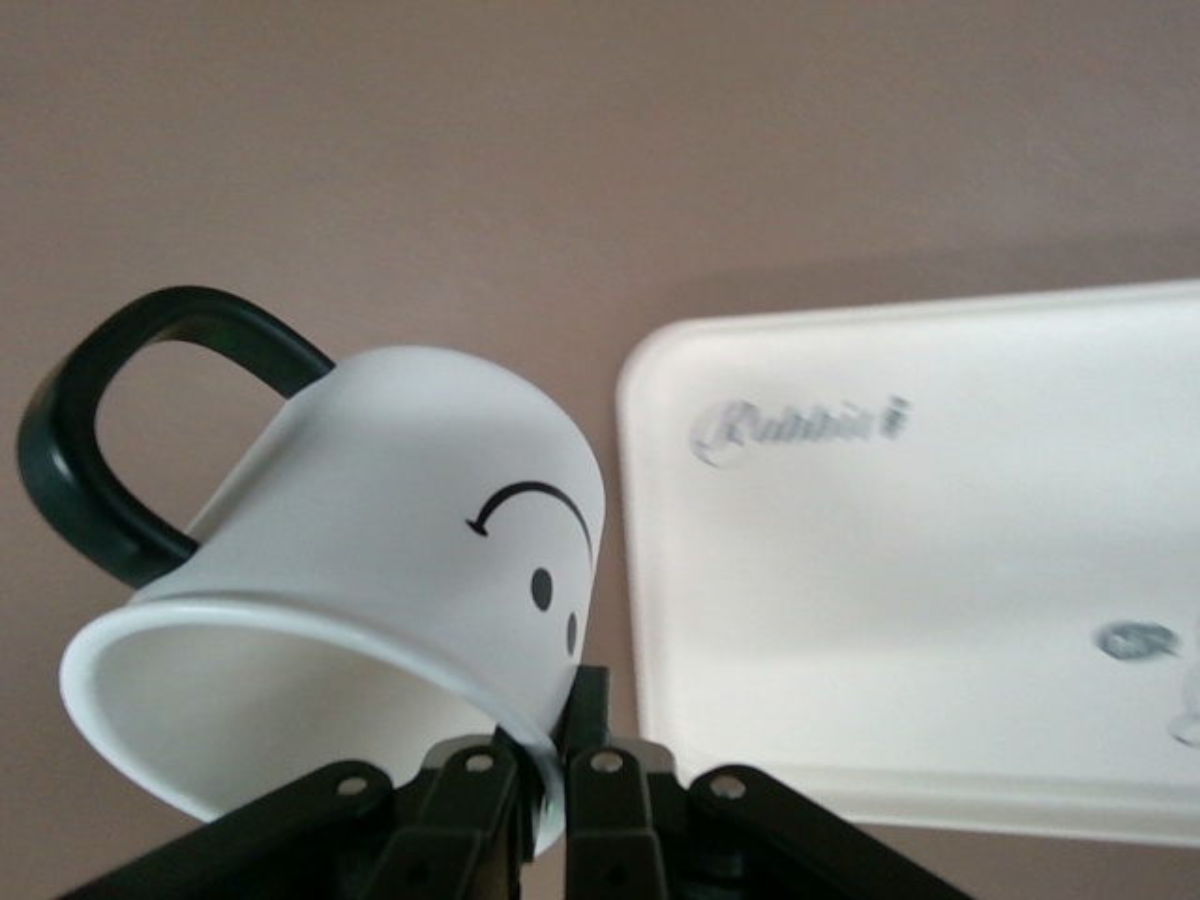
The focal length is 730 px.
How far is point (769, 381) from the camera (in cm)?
30.3
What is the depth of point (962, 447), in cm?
29.1
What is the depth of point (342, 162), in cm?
33.5
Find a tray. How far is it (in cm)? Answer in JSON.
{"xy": [914, 516], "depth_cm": 29.9}
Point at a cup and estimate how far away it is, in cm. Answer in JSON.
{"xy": [372, 599], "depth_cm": 11.1}
